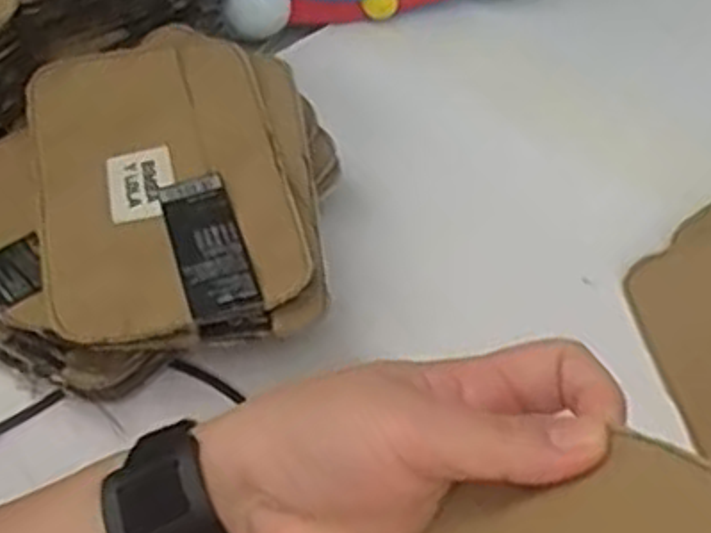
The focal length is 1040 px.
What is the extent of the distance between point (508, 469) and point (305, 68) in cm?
45.6

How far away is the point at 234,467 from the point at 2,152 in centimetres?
29.0

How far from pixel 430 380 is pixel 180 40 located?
34.0 cm

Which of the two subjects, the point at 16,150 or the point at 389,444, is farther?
the point at 16,150

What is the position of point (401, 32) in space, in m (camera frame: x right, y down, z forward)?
(0.033, -0.166, 0.740)

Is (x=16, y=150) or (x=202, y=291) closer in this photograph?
(x=202, y=291)

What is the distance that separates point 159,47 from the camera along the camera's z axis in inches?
23.78

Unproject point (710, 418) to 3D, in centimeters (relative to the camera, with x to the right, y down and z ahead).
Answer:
(16.4, 7.0, 52.0)

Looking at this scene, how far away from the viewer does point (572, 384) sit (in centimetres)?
35.2

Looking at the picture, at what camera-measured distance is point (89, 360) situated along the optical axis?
0.50 metres

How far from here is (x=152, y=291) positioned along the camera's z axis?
489 mm

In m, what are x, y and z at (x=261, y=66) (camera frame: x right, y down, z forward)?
(-0.054, -0.115, 0.593)

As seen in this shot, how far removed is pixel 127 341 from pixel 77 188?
0.10 metres

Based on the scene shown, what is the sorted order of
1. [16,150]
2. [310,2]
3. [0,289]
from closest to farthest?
[0,289] → [16,150] → [310,2]

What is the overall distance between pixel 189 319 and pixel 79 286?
61mm

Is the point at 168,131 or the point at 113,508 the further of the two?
the point at 168,131

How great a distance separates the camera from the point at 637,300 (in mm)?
566

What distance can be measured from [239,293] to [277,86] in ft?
0.48

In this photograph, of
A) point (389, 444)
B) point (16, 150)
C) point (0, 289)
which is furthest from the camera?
point (16, 150)

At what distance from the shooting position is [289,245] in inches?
19.65

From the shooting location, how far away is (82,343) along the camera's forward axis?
0.49m

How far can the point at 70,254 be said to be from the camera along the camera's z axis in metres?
0.51

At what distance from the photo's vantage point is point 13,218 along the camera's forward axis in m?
0.52
